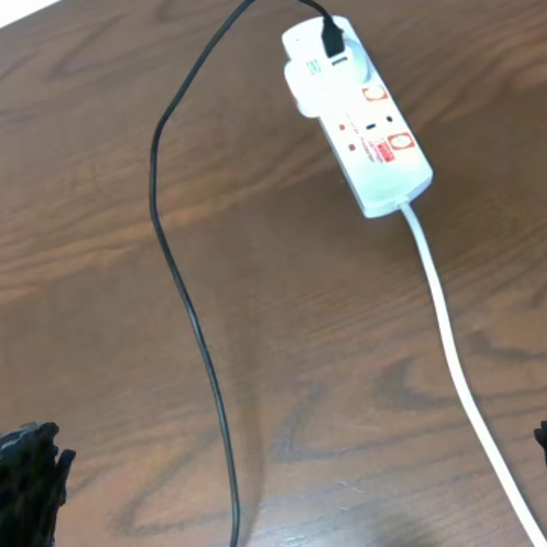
The gripper is lined up with the white adapter once it moves 43 mm right and 38 mm up.
The camera depth at the white adapter is 415 mm.
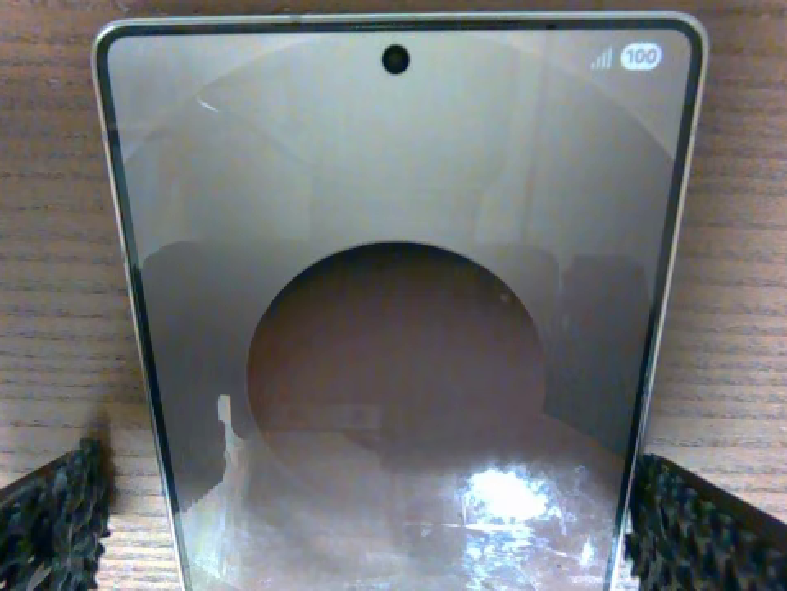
The gripper is lined up with the phone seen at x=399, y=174 once it moves 4 mm right and 55 mm up.
The camera depth at the phone is 72 mm.
